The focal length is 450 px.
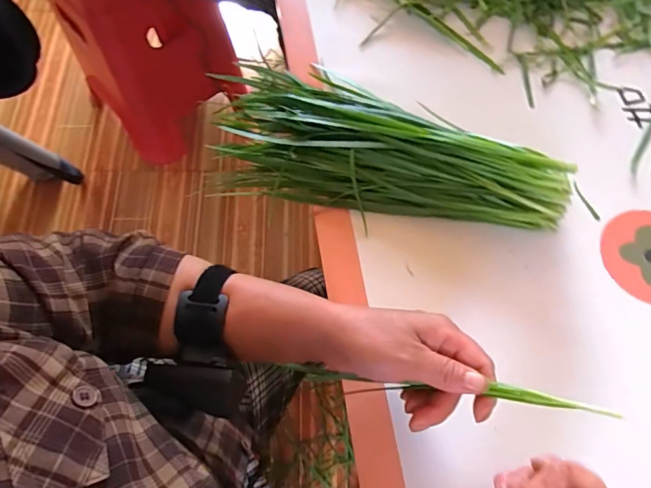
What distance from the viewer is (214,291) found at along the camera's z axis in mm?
328

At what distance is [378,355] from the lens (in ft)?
0.97

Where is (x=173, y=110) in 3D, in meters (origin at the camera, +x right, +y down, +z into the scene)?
(-0.409, -0.358, 1.204)

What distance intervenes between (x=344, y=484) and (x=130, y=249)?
813mm

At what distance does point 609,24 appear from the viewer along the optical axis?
0.52 meters

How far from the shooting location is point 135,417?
0.28m

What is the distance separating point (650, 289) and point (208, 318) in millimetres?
387

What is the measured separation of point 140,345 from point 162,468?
0.302 ft

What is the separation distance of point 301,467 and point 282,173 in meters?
0.75

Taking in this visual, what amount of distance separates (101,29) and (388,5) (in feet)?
2.28

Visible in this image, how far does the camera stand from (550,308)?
394mm

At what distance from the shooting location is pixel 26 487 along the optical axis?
0.20m

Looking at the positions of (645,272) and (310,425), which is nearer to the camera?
(645,272)

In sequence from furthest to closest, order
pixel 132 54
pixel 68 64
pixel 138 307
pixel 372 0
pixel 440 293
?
pixel 68 64 > pixel 132 54 > pixel 372 0 > pixel 440 293 > pixel 138 307

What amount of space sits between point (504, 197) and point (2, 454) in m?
0.38

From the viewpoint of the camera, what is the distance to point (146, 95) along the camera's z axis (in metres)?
1.14

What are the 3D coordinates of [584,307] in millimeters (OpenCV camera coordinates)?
(229, 56, 396)

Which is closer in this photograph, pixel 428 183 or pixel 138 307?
pixel 138 307

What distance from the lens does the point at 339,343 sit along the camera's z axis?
30.1cm

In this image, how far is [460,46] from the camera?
0.50m

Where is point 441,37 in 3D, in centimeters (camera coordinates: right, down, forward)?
(13.0, -23.1, 50.1)

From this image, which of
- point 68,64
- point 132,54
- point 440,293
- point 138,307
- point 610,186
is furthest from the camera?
point 68,64

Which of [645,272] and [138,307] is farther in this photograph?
[645,272]
